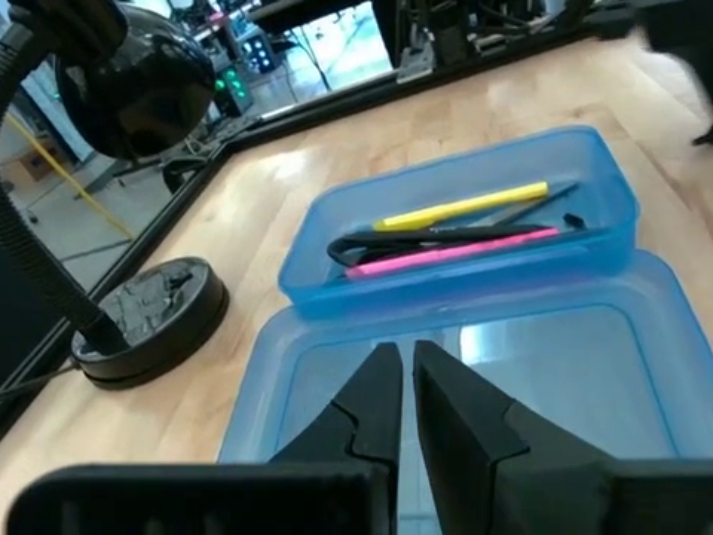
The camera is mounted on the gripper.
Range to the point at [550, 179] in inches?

The point at [550, 179] sits 14.2 inches from the camera.

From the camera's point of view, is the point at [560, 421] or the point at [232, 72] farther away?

Checking the point at [232, 72] against the point at [560, 421], the farther from the camera turns out to be the point at [232, 72].

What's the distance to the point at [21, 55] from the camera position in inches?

Seen from the camera, the point at [21, 55] lies at a depth of 12.2 inches.

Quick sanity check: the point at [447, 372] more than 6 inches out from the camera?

No.

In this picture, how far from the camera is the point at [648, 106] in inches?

Along the camera's viewing axis, the point at [648, 106] is 16.2 inches out.

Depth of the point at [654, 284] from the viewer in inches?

In camera coordinates, the point at [654, 284] has a depth of 9.9 inches.

